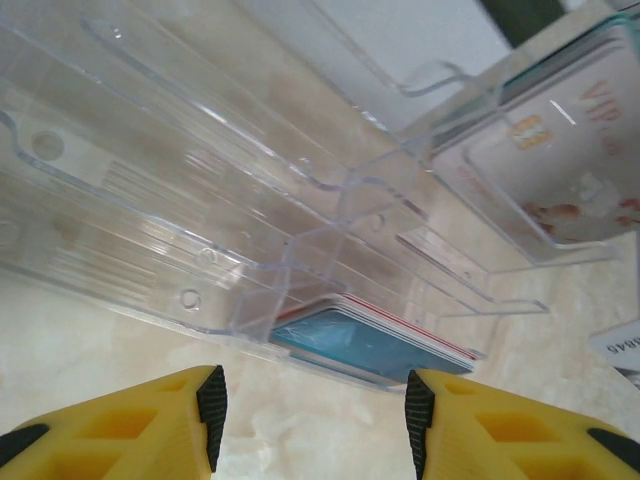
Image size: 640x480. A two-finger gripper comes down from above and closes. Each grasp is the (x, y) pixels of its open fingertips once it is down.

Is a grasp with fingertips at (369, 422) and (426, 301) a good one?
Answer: Yes

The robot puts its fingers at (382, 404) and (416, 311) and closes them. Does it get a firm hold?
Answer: Yes

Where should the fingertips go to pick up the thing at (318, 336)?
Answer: [[341, 390], [370, 291]]

